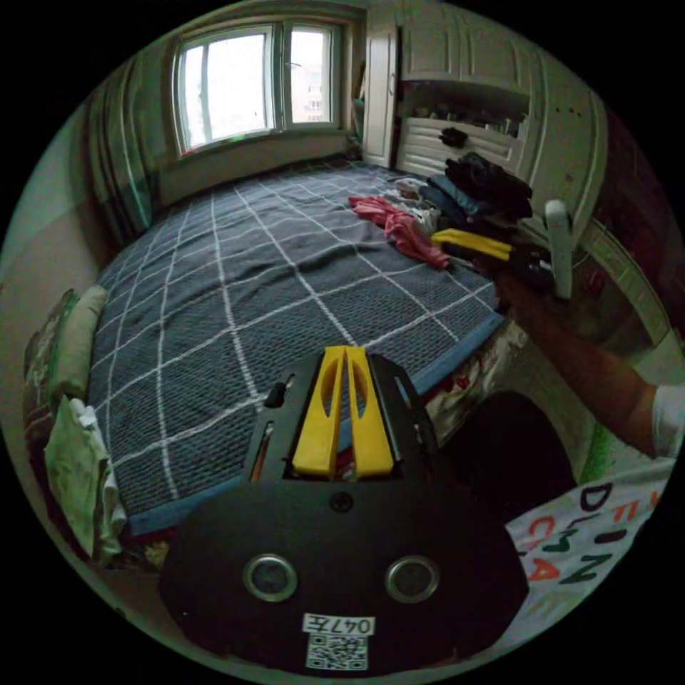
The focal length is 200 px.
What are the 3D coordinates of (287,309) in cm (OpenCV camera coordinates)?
(-11.7, -7.5, 38.3)

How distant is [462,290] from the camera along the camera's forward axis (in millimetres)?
449

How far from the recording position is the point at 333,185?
95.7 centimetres

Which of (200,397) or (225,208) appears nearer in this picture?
(200,397)

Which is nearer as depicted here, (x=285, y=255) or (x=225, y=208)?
(x=285, y=255)

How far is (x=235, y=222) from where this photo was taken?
655 mm

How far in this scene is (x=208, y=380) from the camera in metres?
0.284

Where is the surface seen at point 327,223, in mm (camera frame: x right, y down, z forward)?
(-67, -435, 629)

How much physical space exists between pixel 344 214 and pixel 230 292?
0.542 m

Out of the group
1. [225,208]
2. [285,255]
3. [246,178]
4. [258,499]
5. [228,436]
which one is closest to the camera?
[258,499]

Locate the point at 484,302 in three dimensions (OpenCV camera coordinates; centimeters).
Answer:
(34.4, -11.0, 42.7)

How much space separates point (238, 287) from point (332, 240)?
1.024 ft

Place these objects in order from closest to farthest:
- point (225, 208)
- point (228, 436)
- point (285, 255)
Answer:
point (228, 436), point (285, 255), point (225, 208)

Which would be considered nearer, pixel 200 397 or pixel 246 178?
pixel 200 397

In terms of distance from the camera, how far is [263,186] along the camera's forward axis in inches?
39.52

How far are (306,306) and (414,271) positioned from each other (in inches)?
11.67

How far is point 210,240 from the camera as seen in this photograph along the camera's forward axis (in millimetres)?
571

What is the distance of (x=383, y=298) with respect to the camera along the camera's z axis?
0.412m

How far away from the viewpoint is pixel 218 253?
51.0 cm

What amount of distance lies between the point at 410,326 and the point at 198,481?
1.418ft

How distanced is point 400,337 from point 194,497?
0.416 meters

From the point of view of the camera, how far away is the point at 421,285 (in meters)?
0.446

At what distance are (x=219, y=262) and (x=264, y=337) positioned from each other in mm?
344
